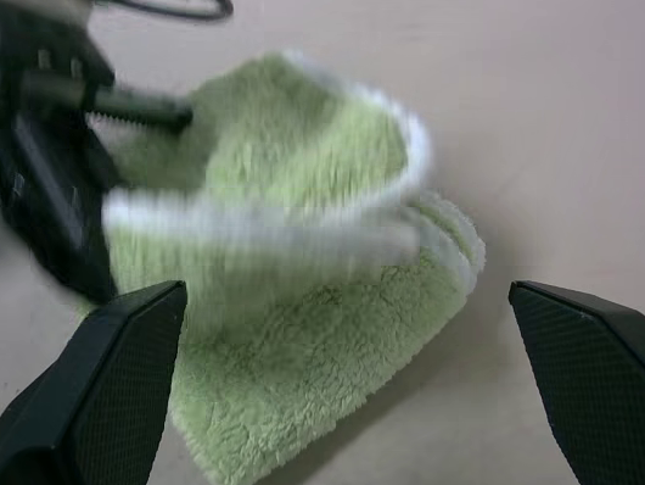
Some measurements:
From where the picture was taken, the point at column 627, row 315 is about 7.8 centimeters away.
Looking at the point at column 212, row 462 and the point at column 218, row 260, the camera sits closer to the point at column 218, row 260.
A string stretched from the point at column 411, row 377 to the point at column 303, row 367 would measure 4.2 centimeters.
